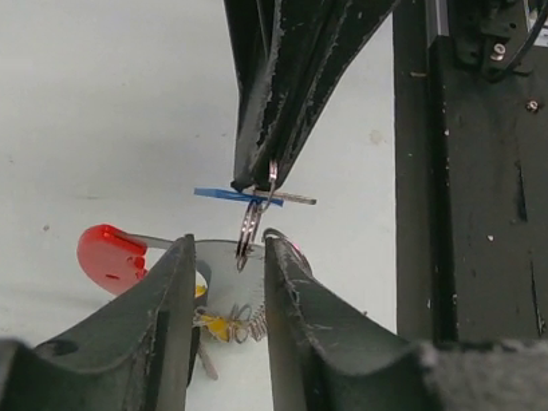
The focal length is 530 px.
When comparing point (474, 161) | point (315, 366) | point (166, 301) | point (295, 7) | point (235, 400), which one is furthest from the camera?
point (474, 161)

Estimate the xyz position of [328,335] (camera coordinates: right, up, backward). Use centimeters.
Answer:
(0.8, -2.0, -8.2)

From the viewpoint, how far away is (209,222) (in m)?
0.373

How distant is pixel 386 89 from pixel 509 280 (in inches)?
7.04

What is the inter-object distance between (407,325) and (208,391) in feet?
0.476

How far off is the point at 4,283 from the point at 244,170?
25.3cm

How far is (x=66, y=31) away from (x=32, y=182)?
0.135 meters

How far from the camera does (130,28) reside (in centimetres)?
42.0

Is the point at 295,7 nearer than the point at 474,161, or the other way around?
the point at 295,7

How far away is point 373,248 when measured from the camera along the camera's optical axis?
394 mm

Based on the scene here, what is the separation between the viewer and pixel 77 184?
365 millimetres

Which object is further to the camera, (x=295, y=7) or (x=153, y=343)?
(x=295, y=7)

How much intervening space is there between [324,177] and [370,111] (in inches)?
2.95

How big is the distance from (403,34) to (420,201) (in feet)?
0.544

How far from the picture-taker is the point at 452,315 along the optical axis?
38.3 centimetres

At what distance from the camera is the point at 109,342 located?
0.075m

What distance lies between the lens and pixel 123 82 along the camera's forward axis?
401 mm

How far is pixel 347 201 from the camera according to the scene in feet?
1.322

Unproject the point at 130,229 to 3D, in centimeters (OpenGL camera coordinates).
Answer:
(-10.0, -1.7, -36.1)

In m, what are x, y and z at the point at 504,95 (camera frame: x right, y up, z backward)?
(0.196, 0.094, -0.459)

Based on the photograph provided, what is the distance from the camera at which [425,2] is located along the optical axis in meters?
0.504

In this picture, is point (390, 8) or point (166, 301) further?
point (390, 8)

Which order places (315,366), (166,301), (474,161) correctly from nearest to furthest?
(315,366), (166,301), (474,161)
